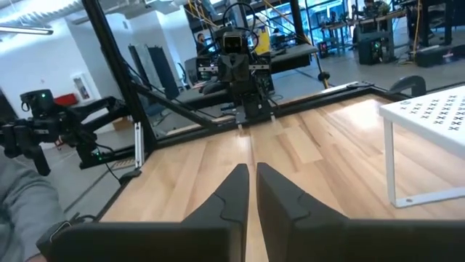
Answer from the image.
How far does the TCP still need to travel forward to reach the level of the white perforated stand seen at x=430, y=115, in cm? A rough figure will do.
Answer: About 12 cm along the axis.
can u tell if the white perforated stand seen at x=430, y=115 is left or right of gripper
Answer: Right, I think.
